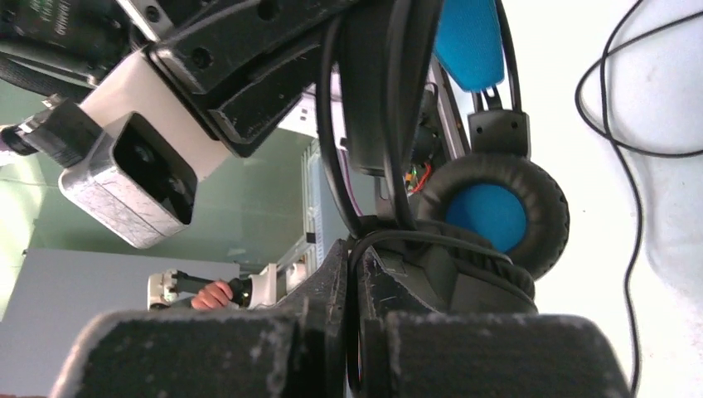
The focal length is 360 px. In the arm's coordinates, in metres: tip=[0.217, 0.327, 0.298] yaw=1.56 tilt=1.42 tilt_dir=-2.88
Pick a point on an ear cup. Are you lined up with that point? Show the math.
Ear cup: at (508, 273)
Where the gripper would land if it went straight down: (674, 285)
Offset right in the picture ~ 0.018 m (as if seen from straight overhead; perspective puts the point's pixel left of the landing spot)
Offset up in the picture ~ -0.010 m (as if seen from straight overhead; perspective puts the point's pixel above the landing spot)
Picture right, in the arm's axes = (cos(yaw), sin(yaw)) = (cos(1.56), sin(1.56)) = (0.011, 1.000)
Picture up, in the arm's axes = (-sin(yaw), cos(yaw)) = (-1.000, 0.011)
Move = offset right * picture right + offset up * picture up = 0.018 * (0.011, 1.000) + (-0.010) * (-1.000, 0.011) = (0.010, 0.018) m
Target = tip + move = (0.217, 0.327) + (0.010, 0.018) = (0.227, 0.345) m
Length of the move = sqrt(0.010**2 + 0.018**2) = 0.021 m
Lined up (within 0.02 m)? 0.021 >= 0.02, so no
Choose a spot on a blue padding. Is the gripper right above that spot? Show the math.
Blue padding: at (487, 211)
Where the gripper would land if it went straight down: (674, 285)
Offset right in the picture ~ -0.028 m
Offset up in the picture ~ 0.043 m
Picture right, in the arm's axes = (cos(yaw), sin(yaw)) = (cos(1.56), sin(1.56)) = (0.011, 1.000)
Picture up, in the arm's axes = (-sin(yaw), cos(yaw)) = (-1.000, 0.011)
Move = offset right * picture right + offset up * picture up = -0.028 * (0.011, 1.000) + 0.043 * (-1.000, 0.011) = (-0.043, -0.028) m
Target = tip + move = (0.217, 0.327) + (-0.043, -0.028) = (0.174, 0.299) m
Length of the move = sqrt((-0.043)**2 + (-0.028)**2) = 0.051 m
Lined up (within 0.02 m)? 0.051 >= 0.02, so no
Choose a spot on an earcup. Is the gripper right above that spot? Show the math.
Earcup: at (484, 184)
Where the gripper would land if it went straight down: (674, 285)
Offset right in the picture ~ -0.025 m
Offset up in the picture ~ 0.061 m
Picture right, in the arm's axes = (cos(yaw), sin(yaw)) = (cos(1.56), sin(1.56)) = (0.011, 1.000)
Picture up, in the arm's axes = (-sin(yaw), cos(yaw)) = (-1.000, 0.011)
Move = offset right * picture right + offset up * picture up = -0.025 * (0.011, 1.000) + 0.061 * (-1.000, 0.011) = (-0.061, -0.024) m
Target = tip + move = (0.217, 0.327) + (-0.061, -0.024) = (0.156, 0.303) m
Length of the move = sqrt((-0.061)**2 + (-0.024)**2) = 0.066 m
Lined up (within 0.02 m)? 0.066 >= 0.02, so no
